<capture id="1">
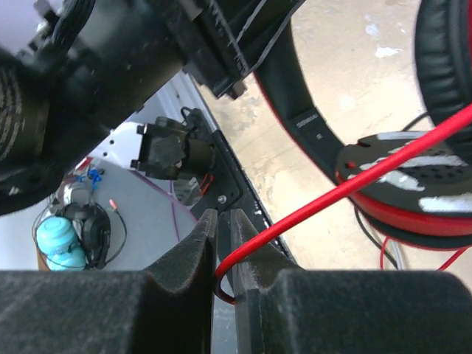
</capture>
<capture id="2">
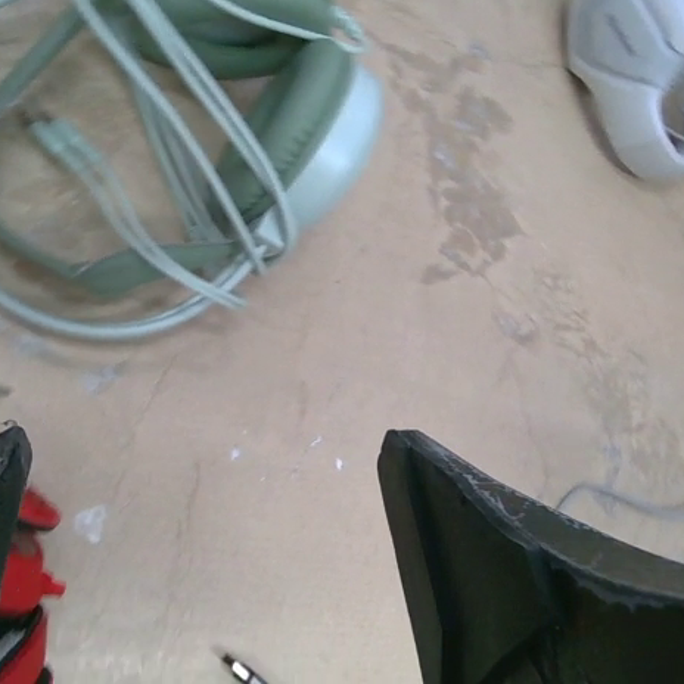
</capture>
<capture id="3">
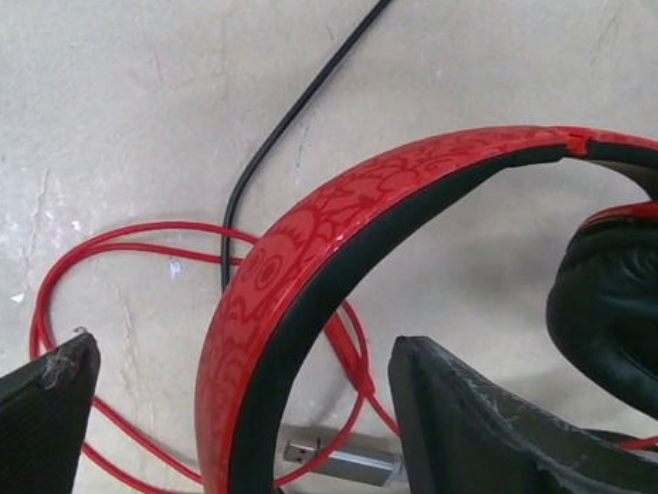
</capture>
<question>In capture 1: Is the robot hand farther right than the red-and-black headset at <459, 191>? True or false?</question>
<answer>false</answer>
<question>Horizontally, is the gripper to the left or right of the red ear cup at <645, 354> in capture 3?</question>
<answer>left</answer>
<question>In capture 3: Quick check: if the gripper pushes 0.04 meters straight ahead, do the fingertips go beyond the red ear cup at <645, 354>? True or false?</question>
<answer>true</answer>
